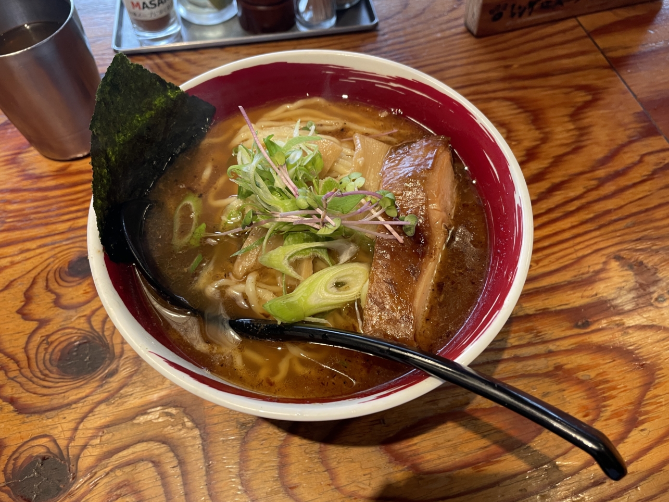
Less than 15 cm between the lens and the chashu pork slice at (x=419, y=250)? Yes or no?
no
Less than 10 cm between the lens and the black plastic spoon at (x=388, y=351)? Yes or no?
no
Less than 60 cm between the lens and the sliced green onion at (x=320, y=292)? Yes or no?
yes
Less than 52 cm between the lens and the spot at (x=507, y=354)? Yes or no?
yes
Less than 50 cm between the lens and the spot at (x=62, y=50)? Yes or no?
yes
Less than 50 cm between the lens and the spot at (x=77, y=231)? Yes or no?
yes
